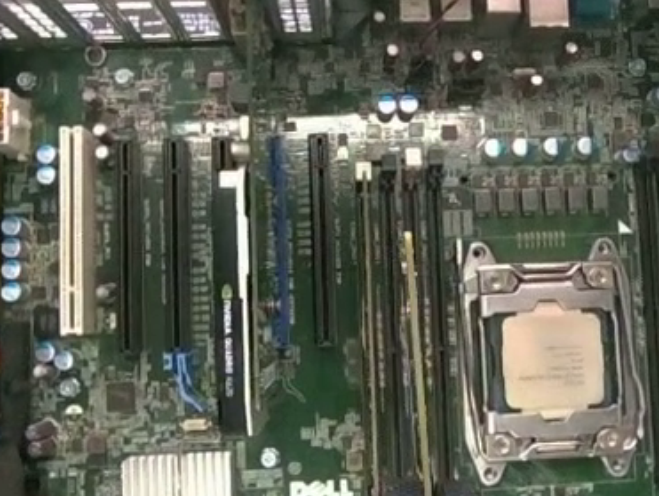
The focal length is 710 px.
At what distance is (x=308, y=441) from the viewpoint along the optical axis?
29.9 cm

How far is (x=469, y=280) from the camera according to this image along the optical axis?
0.301 metres

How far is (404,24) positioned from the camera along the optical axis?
299mm

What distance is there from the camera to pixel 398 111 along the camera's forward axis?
304 millimetres

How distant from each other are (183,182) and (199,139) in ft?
0.070

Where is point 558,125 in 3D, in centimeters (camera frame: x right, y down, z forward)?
(10.2, -5.5, 30.7)

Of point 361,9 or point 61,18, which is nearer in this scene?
point 61,18

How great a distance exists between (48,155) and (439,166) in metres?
0.163

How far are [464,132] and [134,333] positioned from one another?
6.49 inches

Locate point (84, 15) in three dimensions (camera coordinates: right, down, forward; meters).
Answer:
(-0.095, -0.091, 0.281)

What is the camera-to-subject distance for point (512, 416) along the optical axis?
11.47 inches

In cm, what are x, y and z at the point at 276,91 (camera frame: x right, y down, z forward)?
(-2.3, -6.9, 31.1)

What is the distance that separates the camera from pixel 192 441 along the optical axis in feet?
0.984

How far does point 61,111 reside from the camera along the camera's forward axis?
0.312 metres

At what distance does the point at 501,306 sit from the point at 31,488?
0.674 ft

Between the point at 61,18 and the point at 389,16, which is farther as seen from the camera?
the point at 389,16

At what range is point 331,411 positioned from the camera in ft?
0.984

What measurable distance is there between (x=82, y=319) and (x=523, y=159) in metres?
0.197

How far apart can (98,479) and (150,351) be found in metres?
0.056

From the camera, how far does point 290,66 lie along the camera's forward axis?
0.312m
